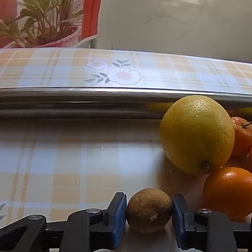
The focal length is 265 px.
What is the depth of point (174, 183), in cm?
19.2
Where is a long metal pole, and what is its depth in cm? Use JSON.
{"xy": [12, 101], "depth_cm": 20.2}
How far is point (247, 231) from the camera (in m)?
0.09
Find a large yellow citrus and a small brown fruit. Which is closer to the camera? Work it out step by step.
Large yellow citrus: at (196, 135), depth ≈ 16.7 cm
Small brown fruit: at (149, 210), depth ≈ 13.8 cm
Comparison: 13.8 < 16.7
Answer: small brown fruit
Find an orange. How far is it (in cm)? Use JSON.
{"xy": [232, 193], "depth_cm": 15.9}
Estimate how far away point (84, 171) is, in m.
0.19
